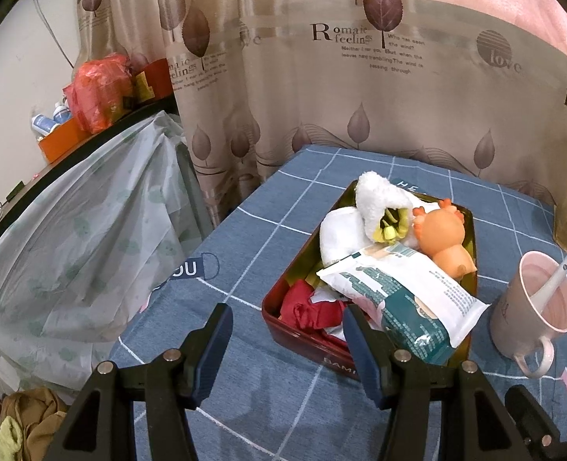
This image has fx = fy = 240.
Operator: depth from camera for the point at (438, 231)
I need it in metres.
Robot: That's 0.190 metres.
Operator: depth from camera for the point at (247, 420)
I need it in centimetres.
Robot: 15.5 centimetres.
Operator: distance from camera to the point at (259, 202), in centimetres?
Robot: 37.7 centimetres, roughly.
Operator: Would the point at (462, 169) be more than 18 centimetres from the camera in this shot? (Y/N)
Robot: Y.
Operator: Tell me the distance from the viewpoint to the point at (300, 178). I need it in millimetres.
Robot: 428 millimetres, roughly.
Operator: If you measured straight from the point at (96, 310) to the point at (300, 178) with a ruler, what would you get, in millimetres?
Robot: About 645 millimetres.
